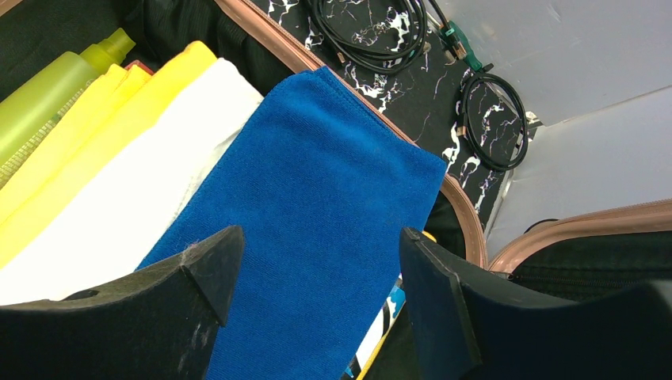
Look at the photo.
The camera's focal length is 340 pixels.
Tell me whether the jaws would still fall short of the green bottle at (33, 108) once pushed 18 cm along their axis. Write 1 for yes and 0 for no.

0

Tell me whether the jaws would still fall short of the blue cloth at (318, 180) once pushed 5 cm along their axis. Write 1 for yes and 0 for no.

1

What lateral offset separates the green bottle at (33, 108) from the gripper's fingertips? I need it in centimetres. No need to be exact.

19 left

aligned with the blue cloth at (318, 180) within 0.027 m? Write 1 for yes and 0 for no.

0

